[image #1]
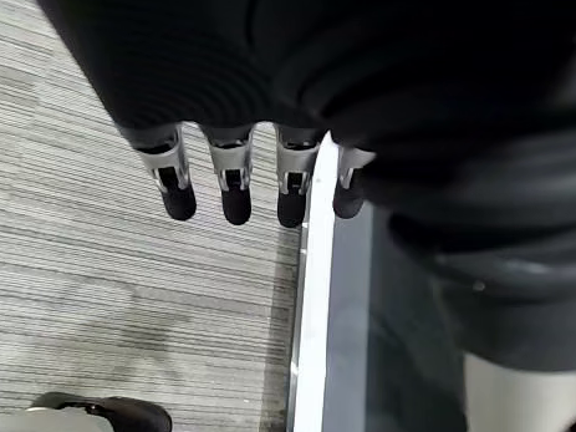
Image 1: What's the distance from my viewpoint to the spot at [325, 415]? about 19.1 inches
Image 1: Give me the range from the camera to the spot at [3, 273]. about 21.2 inches
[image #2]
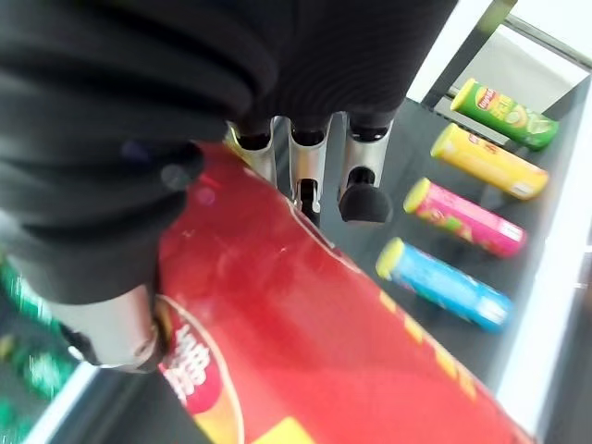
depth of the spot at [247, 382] about 3.2 inches
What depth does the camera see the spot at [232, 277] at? about 3.6 inches
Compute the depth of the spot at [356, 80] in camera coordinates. about 3.0 inches
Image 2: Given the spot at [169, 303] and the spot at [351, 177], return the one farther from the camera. the spot at [351, 177]
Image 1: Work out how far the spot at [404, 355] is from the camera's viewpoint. about 22.1 inches
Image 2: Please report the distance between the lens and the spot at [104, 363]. about 3.2 inches
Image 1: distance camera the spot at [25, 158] about 23.9 inches
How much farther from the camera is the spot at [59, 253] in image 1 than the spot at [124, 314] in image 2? 19.7 inches
